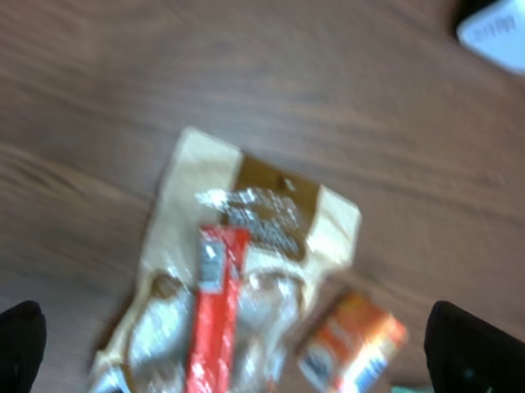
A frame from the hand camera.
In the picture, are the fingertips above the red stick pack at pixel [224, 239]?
no

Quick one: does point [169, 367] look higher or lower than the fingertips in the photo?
lower

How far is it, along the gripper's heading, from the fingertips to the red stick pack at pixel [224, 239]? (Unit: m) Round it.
0.13 m

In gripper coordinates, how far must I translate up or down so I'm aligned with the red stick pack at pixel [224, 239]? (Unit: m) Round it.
0.06 m down

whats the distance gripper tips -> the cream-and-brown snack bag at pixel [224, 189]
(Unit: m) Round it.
0.16 m

